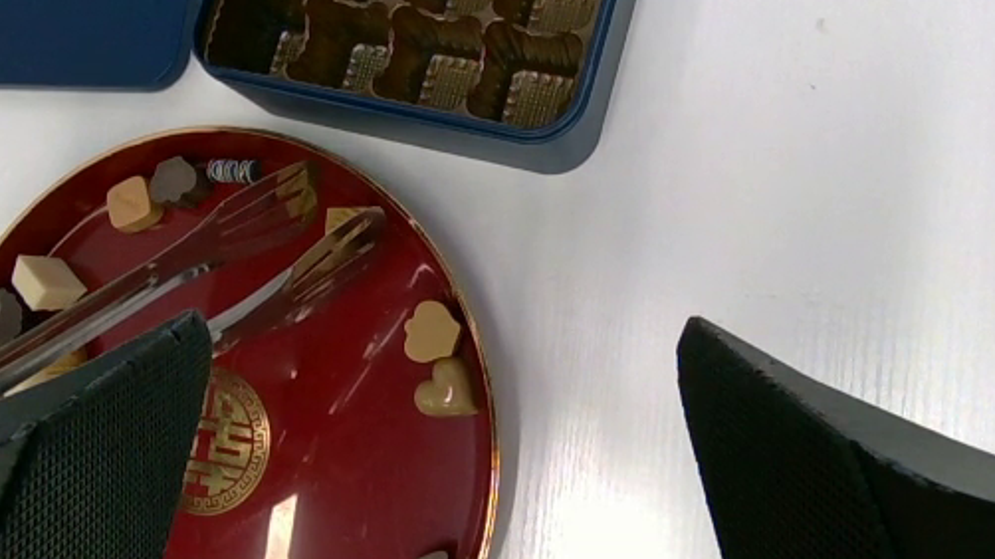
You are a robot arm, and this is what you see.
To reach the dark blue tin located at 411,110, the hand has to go left.
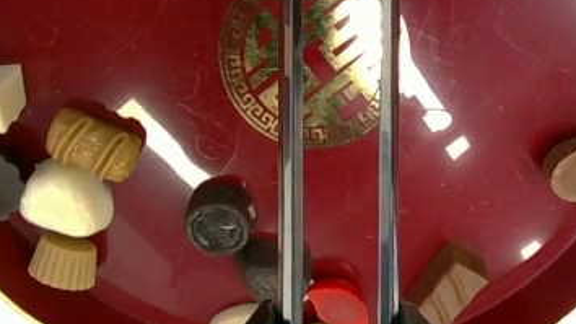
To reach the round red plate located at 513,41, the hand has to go right.
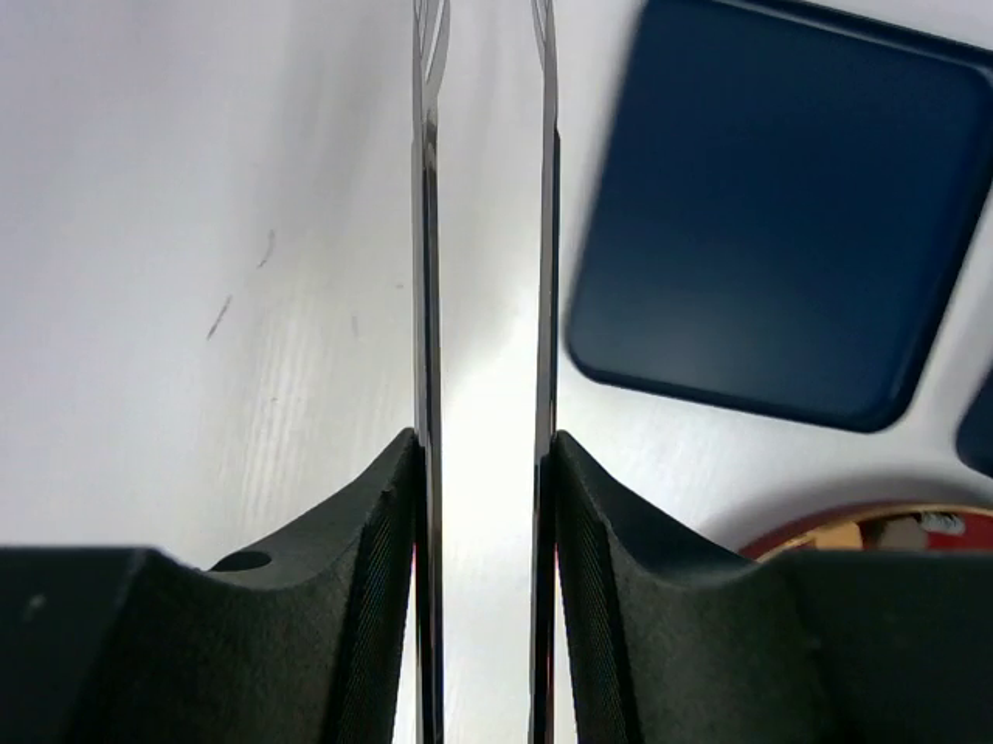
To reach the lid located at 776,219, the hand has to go right.
